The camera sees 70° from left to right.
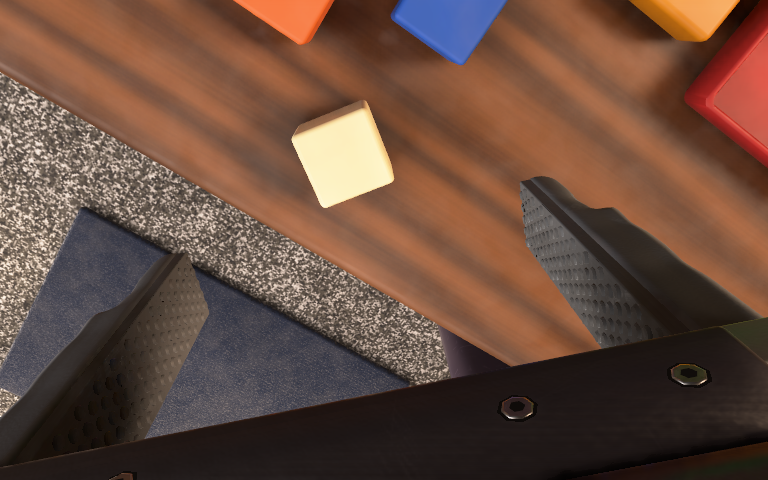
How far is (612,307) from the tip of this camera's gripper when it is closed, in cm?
9.0

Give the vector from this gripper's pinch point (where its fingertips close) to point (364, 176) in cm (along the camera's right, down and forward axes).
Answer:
(-0.6, -5.0, 22.6)

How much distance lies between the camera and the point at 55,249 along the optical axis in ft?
3.979

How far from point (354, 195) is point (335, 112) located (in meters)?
0.067

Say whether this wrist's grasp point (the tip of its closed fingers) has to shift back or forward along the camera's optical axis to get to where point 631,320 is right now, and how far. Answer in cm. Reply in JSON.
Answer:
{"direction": "back", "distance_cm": 7.8}

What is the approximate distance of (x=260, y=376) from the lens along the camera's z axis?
1.329m

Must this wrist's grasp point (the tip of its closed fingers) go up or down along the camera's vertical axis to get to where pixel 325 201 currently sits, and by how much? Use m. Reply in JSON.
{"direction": "up", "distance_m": 0.032}

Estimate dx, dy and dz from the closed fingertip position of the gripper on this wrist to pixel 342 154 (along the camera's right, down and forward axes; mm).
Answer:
(-22, -66, 219)

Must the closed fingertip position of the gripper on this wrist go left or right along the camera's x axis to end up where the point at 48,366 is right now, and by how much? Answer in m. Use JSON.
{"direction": "left", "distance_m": 0.068}

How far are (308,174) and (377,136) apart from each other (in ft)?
0.191

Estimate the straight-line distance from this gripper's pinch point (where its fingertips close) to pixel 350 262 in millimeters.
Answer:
307

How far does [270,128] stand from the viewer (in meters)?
0.445

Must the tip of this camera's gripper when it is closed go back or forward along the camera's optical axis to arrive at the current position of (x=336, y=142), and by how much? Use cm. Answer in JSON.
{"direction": "forward", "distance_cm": 21.6}

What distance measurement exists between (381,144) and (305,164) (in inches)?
2.28

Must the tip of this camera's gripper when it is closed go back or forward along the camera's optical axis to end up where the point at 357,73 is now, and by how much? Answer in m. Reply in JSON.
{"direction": "forward", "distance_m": 0.247}

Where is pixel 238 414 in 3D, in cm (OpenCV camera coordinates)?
(-36.0, 43.1, 136.7)

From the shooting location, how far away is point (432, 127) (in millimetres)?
450

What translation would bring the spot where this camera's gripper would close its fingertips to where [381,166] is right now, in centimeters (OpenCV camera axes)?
(0.7, -5.7, 22.4)

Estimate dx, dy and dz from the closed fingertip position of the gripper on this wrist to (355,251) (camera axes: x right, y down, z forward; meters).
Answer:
(-0.017, 0.007, 0.302)

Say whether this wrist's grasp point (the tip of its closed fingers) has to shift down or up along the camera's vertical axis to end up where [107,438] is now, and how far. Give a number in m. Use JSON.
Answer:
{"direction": "down", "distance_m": 0.039}
